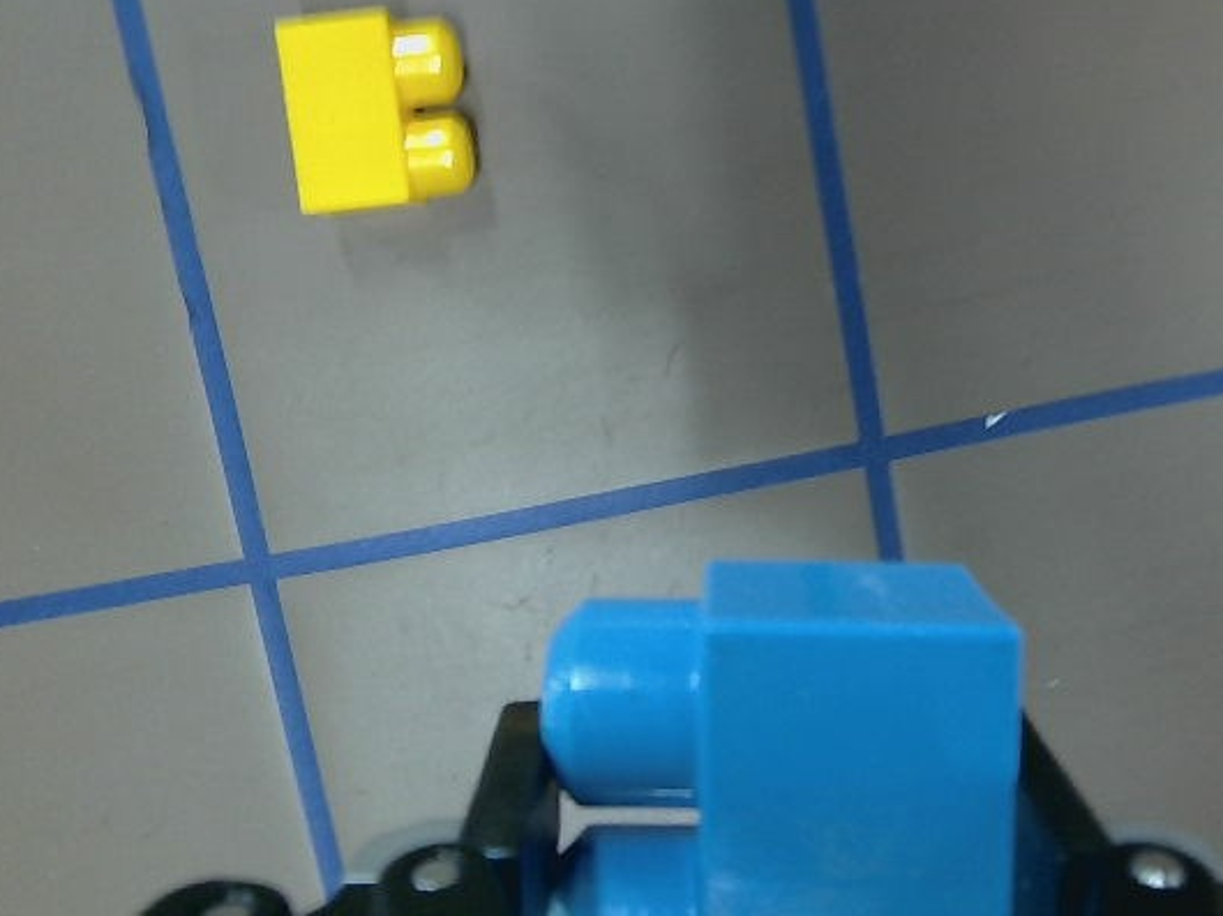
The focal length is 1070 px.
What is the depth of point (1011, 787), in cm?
12.8
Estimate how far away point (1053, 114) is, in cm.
40.7
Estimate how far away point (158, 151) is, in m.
0.400
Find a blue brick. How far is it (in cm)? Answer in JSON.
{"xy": [845, 732], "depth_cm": 12.4}
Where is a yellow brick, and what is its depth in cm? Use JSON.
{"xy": [374, 109], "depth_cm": 37.1}
